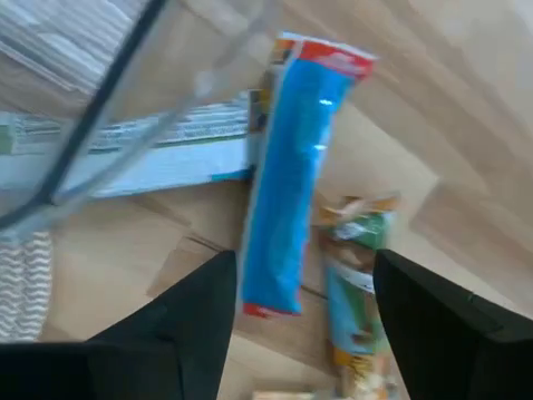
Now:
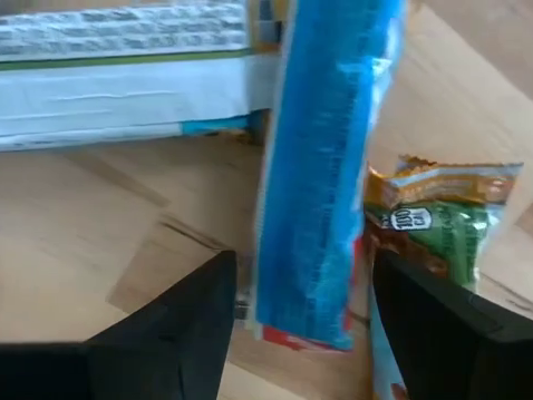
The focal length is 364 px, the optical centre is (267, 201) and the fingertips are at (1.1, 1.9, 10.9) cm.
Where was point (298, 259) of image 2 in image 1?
[271, 254]
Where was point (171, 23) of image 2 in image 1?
[209, 122]
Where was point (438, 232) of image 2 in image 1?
[365, 235]
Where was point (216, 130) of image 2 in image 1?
[228, 178]
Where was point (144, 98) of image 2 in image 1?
[190, 163]
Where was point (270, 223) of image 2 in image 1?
[254, 233]
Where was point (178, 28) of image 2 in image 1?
[212, 125]
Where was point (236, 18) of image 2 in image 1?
[244, 117]
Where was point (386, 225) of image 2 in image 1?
[336, 237]
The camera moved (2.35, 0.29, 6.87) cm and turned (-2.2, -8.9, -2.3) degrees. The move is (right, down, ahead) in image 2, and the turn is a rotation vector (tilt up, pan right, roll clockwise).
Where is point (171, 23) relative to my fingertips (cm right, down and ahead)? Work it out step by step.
In image 1: (209, 122)
Lens distortion: small
With the camera's turn undone = (209, 122) rotated by (2.2, 8.9, 2.3) degrees = (269, 107)
Disparity in x = 269 - 171 = 98 px
Pixels from centre = 269 - 267 = 2 px
Depth = (focal length × move right - pixels from centre × move ahead) / disparity = (364 × 2.35 - 2 × 6.87) / 98 = (855.4 - 13.74) / 98 = 841.66 / 98 = 8.6 cm
Right of the camera = (x - centre x) × depth / focal length = (171 - 267) × 8.6 / 364 = -2.3 cm
Down from the camera = (y - centre y) × depth / focal length = (23 - 201) × 8.6 / 364 = -4.2 cm
Offset = (right, down, depth) - fingertips = (-2.3, -4.2, 8.6) - (1.1, 1.9, 10.9) = (-3.4, -6.1, -2.3) cm
Between the fingers? no
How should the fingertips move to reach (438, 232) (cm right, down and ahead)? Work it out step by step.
In image 1: (365, 235)
Lens distortion: small, but the point shifts too little to triangulate reliably
Depth by eye ≈ 10.6 cm
Right of the camera = (x - centre x) × depth / focal length = (438 - 267) × 10.6 / 364 = 5.0 cm
Down from the camera = (y - centre y) × depth / focal length = (232 - 201) × 10.6 / 364 = 0.9 cm
Offset = (right, down, depth) - fingertips = (5.0, 0.9, 10.6) - (1.1, 1.9, 10.9) = (3.9, -1.0, -0.3) cm
Between the fingers? maybe
